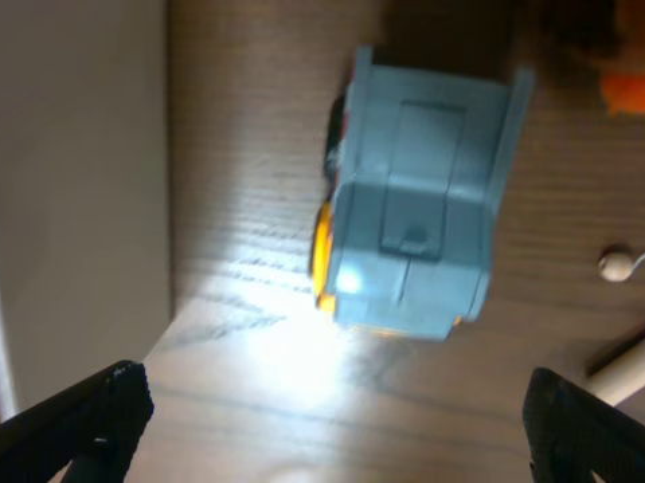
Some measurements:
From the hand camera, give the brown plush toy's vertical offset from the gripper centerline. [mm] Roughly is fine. up by 72
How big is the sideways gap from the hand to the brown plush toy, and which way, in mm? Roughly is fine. right by 82
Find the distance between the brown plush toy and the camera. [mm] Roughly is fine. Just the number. 114
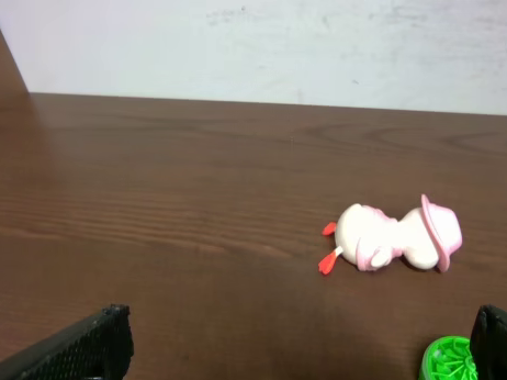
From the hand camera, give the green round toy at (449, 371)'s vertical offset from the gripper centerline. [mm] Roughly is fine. down by 121
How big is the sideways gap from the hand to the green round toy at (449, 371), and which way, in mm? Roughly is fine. right by 95
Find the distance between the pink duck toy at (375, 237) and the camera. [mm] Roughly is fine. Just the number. 298
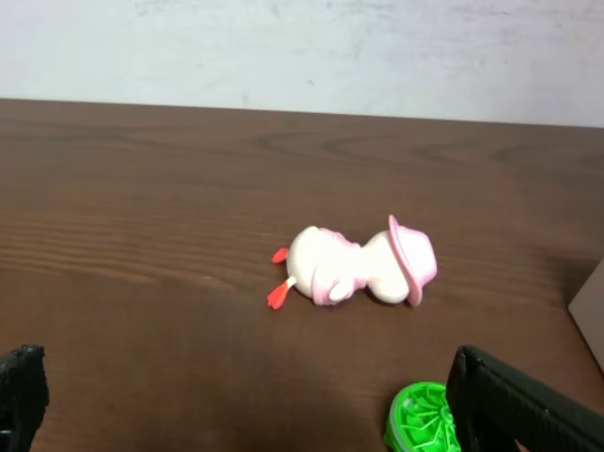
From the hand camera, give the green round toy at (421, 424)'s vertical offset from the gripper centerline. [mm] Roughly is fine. down by 121
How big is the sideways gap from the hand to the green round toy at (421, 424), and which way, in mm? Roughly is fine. right by 95
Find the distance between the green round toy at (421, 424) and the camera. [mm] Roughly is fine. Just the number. 219
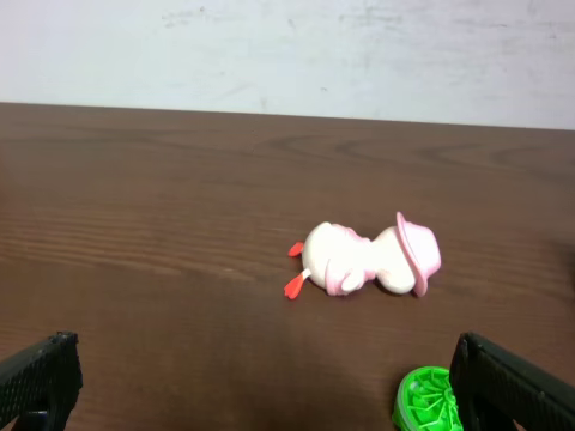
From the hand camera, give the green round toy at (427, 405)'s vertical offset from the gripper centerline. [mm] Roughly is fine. down by 121
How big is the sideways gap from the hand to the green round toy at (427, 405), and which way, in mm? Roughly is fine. right by 95
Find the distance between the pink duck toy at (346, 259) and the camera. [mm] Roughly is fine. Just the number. 298
